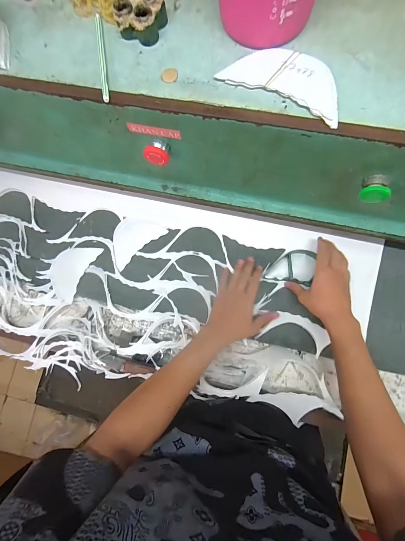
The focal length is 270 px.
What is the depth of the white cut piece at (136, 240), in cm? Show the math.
Opposite edges: (117, 267), (165, 227)
Physical span ~ 14.5 cm
Span in pixels = sqrt((165 - 117)**2 + (267 - 227)**2) = 62 px
Distance = focal length * physical span / span in pixels = 270 * 14.5 / 62 = 63.1 cm
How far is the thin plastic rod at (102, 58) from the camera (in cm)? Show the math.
Opposite edges: (97, 13), (106, 103)
Physical span ~ 11.8 cm
Span in pixels = sqrt((106 - 97)**2 + (103 - 13)**2) = 90 px
Distance = focal length * physical span / span in pixels = 270 * 11.8 / 90 = 35.4 cm
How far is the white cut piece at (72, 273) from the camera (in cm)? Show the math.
Opposite edges: (92, 247), (60, 300)
Physical span ~ 14.1 cm
Span in pixels = sqrt((92 - 60)**2 + (300 - 247)**2) = 62 px
Distance = focal length * physical span / span in pixels = 270 * 14.1 / 62 = 61.4 cm
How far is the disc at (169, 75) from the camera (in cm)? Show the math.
Opposite edges: (161, 75), (178, 75)
Physical span ~ 2.2 cm
Span in pixels = 178 - 161 = 17 px
Distance = focal length * physical span / span in pixels = 270 * 2.2 / 17 = 34.9 cm
